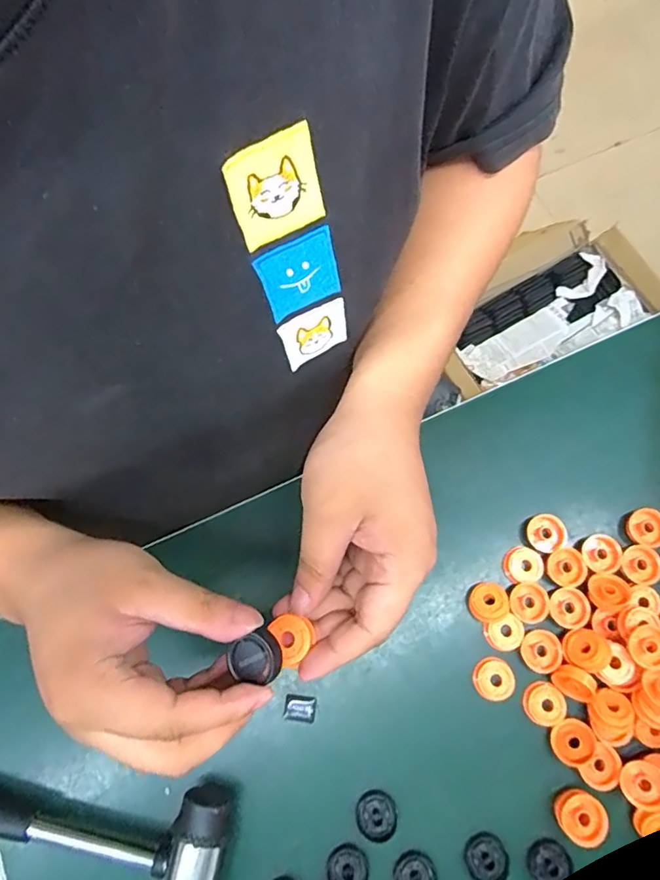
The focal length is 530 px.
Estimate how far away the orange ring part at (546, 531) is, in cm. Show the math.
Edges: (524, 534), (567, 534)
Real size: about 3.0 cm
Size in the image = 567 - 524 = 43 px
Distance from the camera = focal length * real size / size in the image = 530 * 3.0 / 43 = 37.0 cm
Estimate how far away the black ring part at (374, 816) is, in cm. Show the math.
Edges: (377, 789), (377, 843)
Real size: about 3.3 cm
Size in the image = 843 - 789 = 54 px
Distance from the camera = focal length * real size / size in the image = 530 * 3.3 / 54 = 32.4 cm
